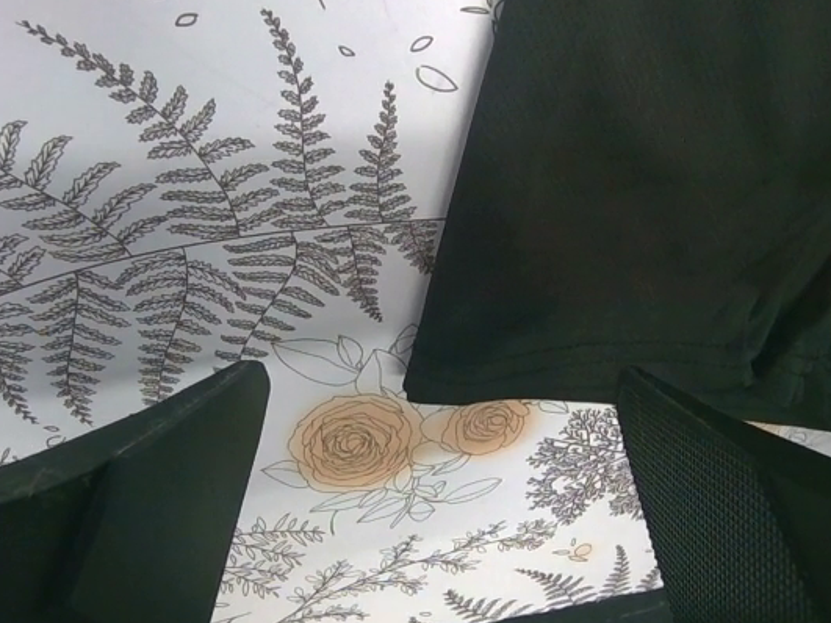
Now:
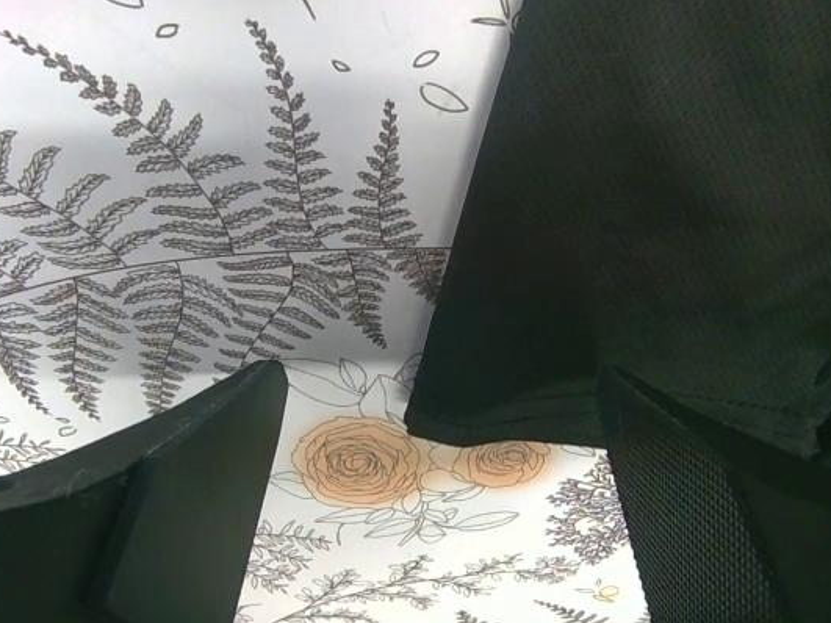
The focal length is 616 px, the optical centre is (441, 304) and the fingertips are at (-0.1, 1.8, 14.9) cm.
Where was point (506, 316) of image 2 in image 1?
[492, 281]
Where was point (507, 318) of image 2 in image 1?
[493, 282]
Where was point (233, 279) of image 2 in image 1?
[238, 262]
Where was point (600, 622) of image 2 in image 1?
[575, 583]
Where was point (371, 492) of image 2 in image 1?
[365, 473]
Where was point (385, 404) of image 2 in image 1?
[380, 379]
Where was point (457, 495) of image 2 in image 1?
[446, 467]
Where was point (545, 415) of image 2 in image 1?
[528, 371]
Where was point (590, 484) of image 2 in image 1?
[565, 441]
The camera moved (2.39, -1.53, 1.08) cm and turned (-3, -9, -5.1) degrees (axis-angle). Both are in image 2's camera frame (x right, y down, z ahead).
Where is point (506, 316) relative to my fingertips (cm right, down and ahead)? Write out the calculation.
Same point in image 1: (492, 281)
Lens distortion: small
Without the rotation = (492, 281) rotated by (3, 9, 5.1) degrees = (595, 257)
Disparity in x = 595 - 506 = 89 px
Pixels from centre = 595 - 441 = 154 px
Depth = (focal length * move right - pixels from centre * move ahead) / disparity = (616 * 2.39 - 154 * 1.08) / 89 = (1472.24 - 166.32) / 89 = 1305.92 / 89 = 14.7 cm
Right of the camera = (x - centre x) * depth / focal length = (506 - 441) * 14.7 / 616 = 1.6 cm
Down from the camera = (y - centre y) * depth / focal length = (316 - 304) * 14.7 / 616 = 0.3 cm
From the fingertips = (right, down, depth) - fingertips = (1.6, 0.3, 14.7) - (-0.1, 1.8, 14.9) = (1.7, -1.5, -0.2) cm
Is that point where the fingertips would close? maybe
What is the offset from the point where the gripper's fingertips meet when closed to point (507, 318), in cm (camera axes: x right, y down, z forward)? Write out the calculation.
Same point in image 1: (493, 282)
Lens distortion: small
Without the rotation = (493, 282) rotated by (3, 9, 5.1) degrees = (596, 258)
Disparity in x = 596 - 507 = 89 px
Pixels from centre = 596 - 441 = 155 px
Depth = (focal length * move right - pixels from centre * move ahead) / disparity = (616 * 2.39 - 155 * 1.08) / 89 = (1472.24 - 167.4) / 89 = 1304.84 / 89 = 14.7 cm
Right of the camera = (x - centre x) * depth / focal length = (507 - 441) * 14.7 / 616 = 1.6 cm
Down from the camera = (y - centre y) * depth / focal length = (318 - 304) * 14.7 / 616 = 0.3 cm
From the fingertips = (right, down, depth) - fingertips = (1.6, 0.3, 14.7) - (-0.1, 1.8, 14.9) = (1.7, -1.5, -0.2) cm
Is that point where the fingertips would close? maybe
